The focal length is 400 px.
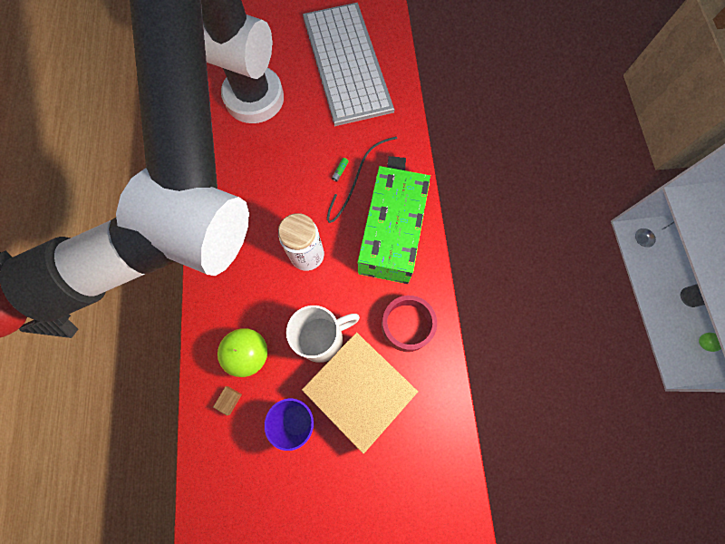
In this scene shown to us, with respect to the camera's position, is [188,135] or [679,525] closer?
[188,135]

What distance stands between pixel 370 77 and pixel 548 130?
118.3 centimetres

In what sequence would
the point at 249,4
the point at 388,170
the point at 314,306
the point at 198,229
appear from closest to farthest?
the point at 198,229 < the point at 314,306 < the point at 388,170 < the point at 249,4

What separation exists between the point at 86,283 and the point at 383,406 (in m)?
0.429

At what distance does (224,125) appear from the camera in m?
0.834

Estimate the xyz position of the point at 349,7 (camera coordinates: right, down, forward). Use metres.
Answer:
(-0.030, -0.600, 0.900)

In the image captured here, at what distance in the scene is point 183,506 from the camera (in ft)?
2.083

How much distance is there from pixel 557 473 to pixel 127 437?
130.5 cm

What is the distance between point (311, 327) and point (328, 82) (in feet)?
1.703

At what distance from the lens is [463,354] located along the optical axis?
2.298ft

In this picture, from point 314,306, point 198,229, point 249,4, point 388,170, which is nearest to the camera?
point 198,229

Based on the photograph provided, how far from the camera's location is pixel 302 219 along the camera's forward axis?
63.6cm

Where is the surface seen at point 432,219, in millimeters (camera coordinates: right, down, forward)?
(137, -101, 772)

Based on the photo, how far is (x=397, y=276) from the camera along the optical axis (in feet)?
2.309

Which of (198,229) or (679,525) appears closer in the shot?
(198,229)

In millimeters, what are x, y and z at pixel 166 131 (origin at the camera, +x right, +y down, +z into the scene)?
(-207, -149, 418)

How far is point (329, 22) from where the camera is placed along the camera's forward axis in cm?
88.9

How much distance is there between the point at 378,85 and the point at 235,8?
12.54 inches

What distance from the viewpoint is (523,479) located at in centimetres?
132.9

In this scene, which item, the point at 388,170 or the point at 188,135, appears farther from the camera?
the point at 388,170

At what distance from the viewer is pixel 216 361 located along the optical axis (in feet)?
2.290

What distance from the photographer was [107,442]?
0.843 metres

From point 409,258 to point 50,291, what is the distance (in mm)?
482
